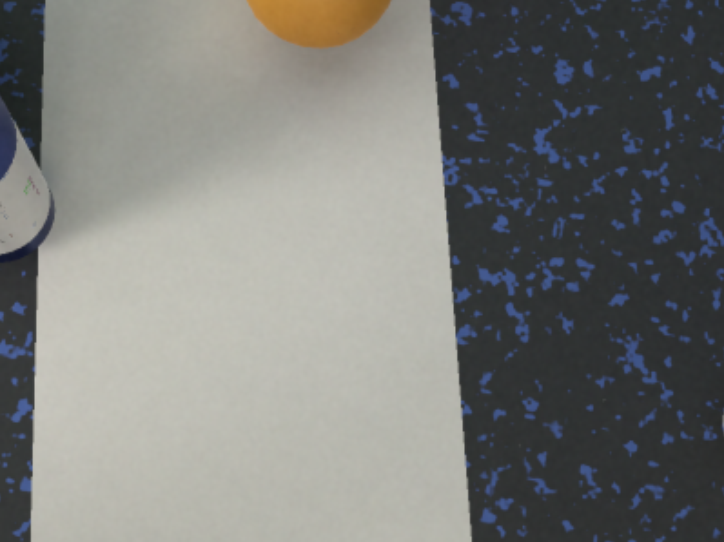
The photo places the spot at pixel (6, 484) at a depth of 48.8 cm.
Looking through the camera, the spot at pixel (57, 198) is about 52.8 cm away.
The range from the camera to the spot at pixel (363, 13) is 51.8 cm.
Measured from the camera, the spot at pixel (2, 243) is 48.8 cm away.
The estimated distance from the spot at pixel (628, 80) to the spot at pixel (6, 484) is 39.9 cm.
